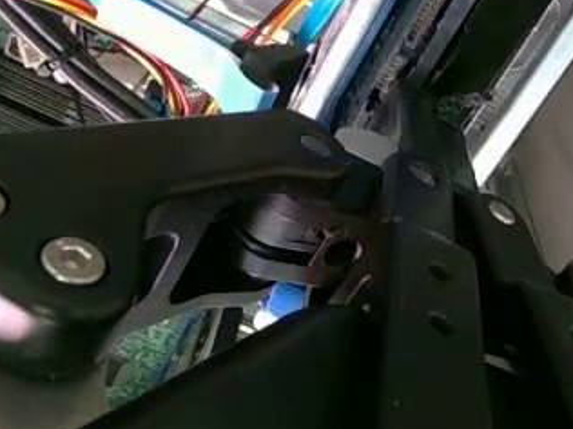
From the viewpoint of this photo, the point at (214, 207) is 10.0 cm away.
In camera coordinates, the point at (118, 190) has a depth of 8.6 cm.
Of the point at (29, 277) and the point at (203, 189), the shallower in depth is the point at (29, 277).
